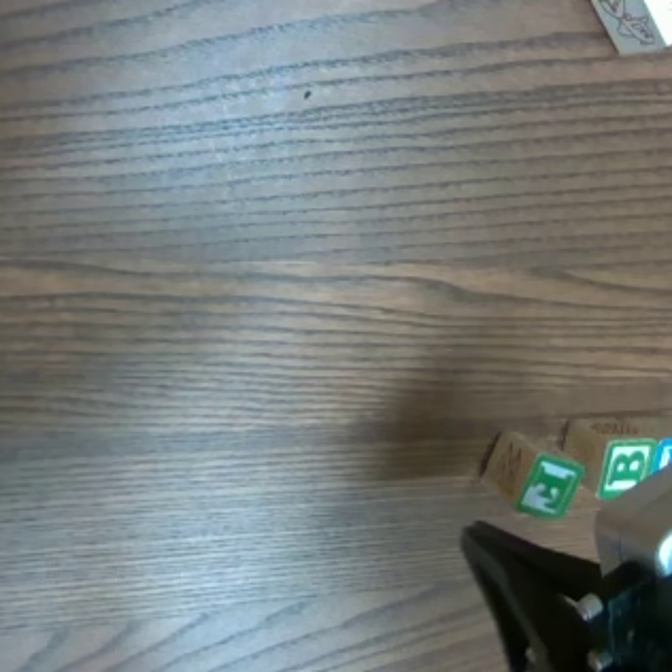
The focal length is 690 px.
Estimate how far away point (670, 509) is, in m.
0.192
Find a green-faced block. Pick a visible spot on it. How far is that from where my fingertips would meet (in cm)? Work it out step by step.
Where the fingertips would meet: at (312, 601), depth ≈ 9.5 cm
Green-faced block: at (556, 479), depth ≈ 32.0 cm
Forward = object depth - fingertip depth = 32.0 - 9.5 = 22.5 cm
Right of the fingertips ≈ 11.1 cm
Down from the fingertips ≈ 2.3 cm
Total distance = √(forward² + right² + down²) = √(22.5² + 11.1² + 2.3²) = 25.2 cm
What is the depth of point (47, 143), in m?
0.244
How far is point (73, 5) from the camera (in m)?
0.234
